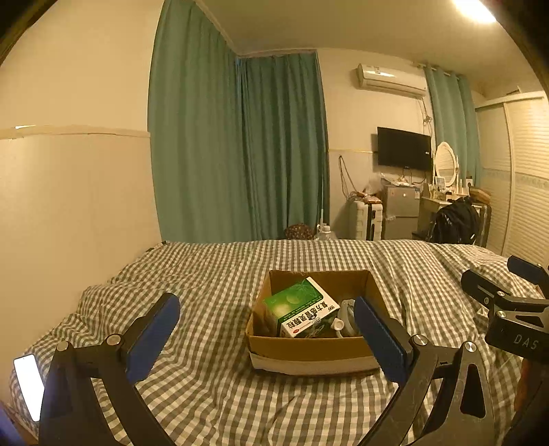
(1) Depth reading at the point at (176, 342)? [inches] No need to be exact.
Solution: 15 in
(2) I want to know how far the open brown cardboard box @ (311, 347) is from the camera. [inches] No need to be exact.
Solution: 10 in
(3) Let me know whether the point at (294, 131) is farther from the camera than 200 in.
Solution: no
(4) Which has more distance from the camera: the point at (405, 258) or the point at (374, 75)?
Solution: the point at (374, 75)
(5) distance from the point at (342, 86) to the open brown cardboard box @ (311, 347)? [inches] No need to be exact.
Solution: 101 in
